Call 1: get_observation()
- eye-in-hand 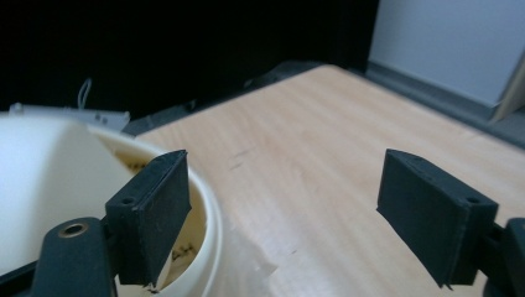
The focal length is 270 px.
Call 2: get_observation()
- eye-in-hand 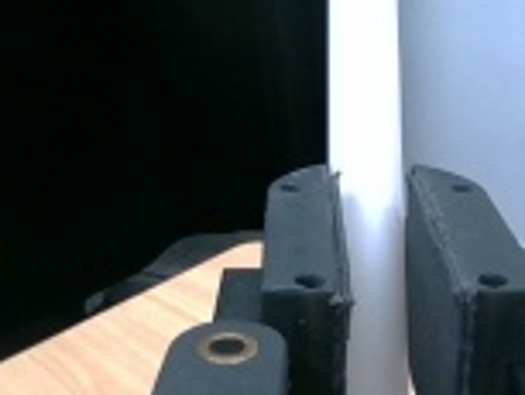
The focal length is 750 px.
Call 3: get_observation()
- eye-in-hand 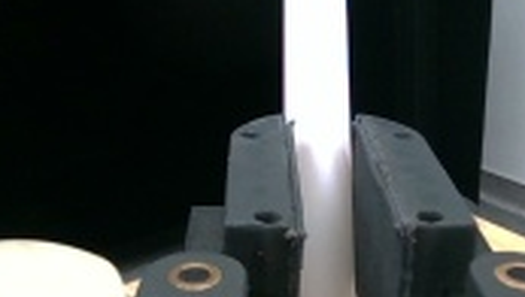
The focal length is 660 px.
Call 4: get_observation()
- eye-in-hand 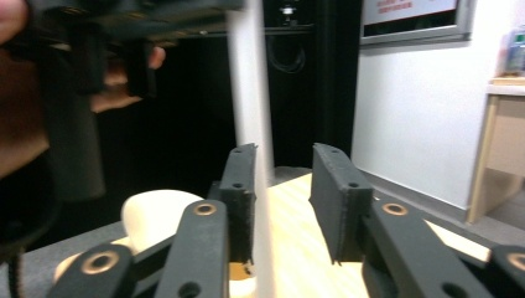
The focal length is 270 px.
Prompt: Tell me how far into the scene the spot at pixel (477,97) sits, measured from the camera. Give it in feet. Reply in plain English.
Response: The z-distance from the camera to the spot at pixel (477,97) is 4.0 feet.

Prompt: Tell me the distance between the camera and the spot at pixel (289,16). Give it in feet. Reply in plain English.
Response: The depth of the spot at pixel (289,16) is 4.8 feet.

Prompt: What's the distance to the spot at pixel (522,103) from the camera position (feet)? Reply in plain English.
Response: The distance between the lens and the spot at pixel (522,103) is 3.6 feet.

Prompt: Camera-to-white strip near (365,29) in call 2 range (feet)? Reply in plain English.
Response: The distance from the camera to the white strip near (365,29) in call 2 is 0.3 feet.

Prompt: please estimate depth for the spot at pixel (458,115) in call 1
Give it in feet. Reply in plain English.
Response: The spot at pixel (458,115) in call 1 lies at roughly 4.3 feet from the camera.

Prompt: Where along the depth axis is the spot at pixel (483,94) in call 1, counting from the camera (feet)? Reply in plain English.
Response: The spot at pixel (483,94) in call 1 has a depth from the camera of 4.0 feet.

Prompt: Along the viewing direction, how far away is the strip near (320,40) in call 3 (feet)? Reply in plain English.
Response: Looking through the camera, the strip near (320,40) in call 3 is about 0.3 feet away.

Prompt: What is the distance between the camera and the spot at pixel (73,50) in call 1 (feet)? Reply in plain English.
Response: The spot at pixel (73,50) in call 1 has a depth from the camera of 3.3 feet.

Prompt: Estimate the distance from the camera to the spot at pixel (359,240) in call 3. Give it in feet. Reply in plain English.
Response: The camera is separated from the spot at pixel (359,240) in call 3 by 0.3 feet.

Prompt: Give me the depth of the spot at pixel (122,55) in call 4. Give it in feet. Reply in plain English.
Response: The camera sees the spot at pixel (122,55) in call 4 at a depth of 0.5 feet.

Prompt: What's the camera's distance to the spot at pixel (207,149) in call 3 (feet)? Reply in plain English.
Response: The spot at pixel (207,149) in call 3 appears at a camera distance of 5.2 feet.

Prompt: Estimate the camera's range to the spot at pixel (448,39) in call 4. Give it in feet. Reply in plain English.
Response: The image puts the spot at pixel (448,39) in call 4 at a depth of 4.0 feet.

